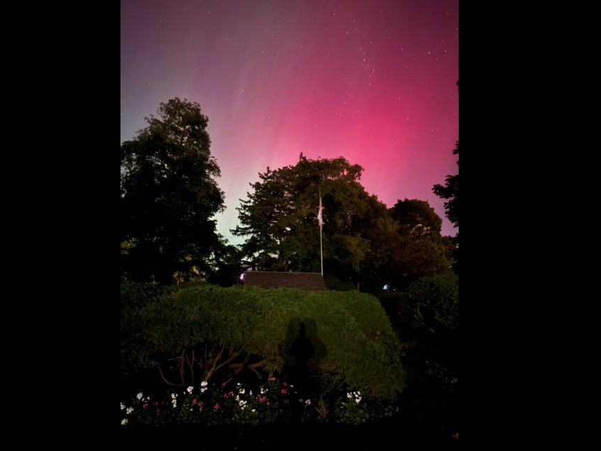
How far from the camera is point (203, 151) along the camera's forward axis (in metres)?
17.0

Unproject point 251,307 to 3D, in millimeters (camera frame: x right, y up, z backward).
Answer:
(-951, -1600, -5330)

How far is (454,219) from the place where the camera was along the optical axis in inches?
571

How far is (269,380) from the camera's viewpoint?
19.1ft

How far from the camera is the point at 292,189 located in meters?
22.2

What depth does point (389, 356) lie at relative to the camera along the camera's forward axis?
17.6ft

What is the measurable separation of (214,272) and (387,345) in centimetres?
1401

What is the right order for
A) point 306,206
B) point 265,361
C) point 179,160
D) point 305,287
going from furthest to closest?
point 306,206, point 179,160, point 305,287, point 265,361

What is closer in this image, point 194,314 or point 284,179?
point 194,314

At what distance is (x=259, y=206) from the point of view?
73.2ft

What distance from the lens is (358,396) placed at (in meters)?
5.81

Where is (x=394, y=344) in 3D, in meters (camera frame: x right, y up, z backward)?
(1.89, -2.41, -5.66)

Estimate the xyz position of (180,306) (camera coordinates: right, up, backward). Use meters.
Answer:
(-2.24, -1.51, -5.05)

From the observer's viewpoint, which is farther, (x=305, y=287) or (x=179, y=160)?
(x=179, y=160)

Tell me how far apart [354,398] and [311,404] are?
950mm

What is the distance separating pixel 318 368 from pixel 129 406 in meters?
3.64

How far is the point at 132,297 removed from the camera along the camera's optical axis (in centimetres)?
492

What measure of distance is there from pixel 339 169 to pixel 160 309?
1823 cm

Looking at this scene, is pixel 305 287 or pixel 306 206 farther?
pixel 306 206

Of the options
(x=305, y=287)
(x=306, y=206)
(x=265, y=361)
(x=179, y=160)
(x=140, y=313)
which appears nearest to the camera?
(x=140, y=313)

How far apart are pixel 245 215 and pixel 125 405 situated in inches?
743

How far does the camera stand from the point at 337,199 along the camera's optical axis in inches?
816

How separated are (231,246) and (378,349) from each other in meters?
14.4
